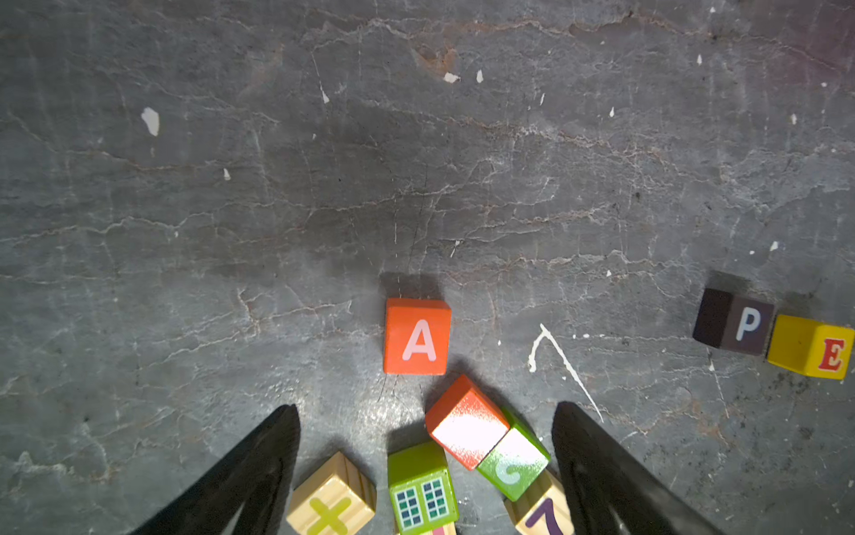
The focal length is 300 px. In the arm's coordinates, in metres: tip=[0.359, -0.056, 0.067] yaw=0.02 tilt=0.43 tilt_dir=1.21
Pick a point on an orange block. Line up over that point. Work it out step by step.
Orange block: pixel (417, 318)
Going straight down, the gripper lands at: (412, 367)
Gap right in the picture ~ 0.002 m
Gap up in the picture ~ 0.021 m
Picture right, in the arm's axes = (cos(yaw), sin(yaw)) = (cos(0.02), sin(0.02)) = (1.000, 0.020)
Picture up, in the arm's axes = (-sin(yaw), cos(yaw)) = (-0.020, 1.000)
Move = gap right * picture right + gap up * picture up = 0.002 * (1.000, 0.020) + 0.021 * (-0.020, 1.000) = (0.002, 0.021) m
Target = tip + move = (0.359, -0.056) + (0.002, 0.021) = (0.361, -0.035) m
Distance to move = sqrt(0.002**2 + 0.021**2) = 0.021 m
Lined up before moving (within 0.02 m)? 0.021 >= 0.02, so no
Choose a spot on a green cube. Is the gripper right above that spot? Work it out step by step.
Green cube: pixel (420, 478)
Going straight down, the gripper lands at: (412, 367)
Gap right in the picture ~ 0.003 m
Gap up in the picture ~ -0.049 m
Picture right, in the arm's axes = (cos(yaw), sin(yaw)) = (cos(0.02), sin(0.02)) = (1.000, 0.020)
Picture up, in the arm's axes = (-sin(yaw), cos(yaw)) = (-0.020, 1.000)
Move = gap right * picture right + gap up * picture up = 0.003 * (1.000, 0.020) + (-0.049) * (-0.020, 1.000) = (0.004, -0.049) m
Target = tip + move = (0.359, -0.056) + (0.004, -0.049) = (0.363, -0.105) m
Distance to move = sqrt(0.004**2 + (-0.049)**2) = 0.049 m
Lined up (within 0.02 m)? 0.049 >= 0.02, so no
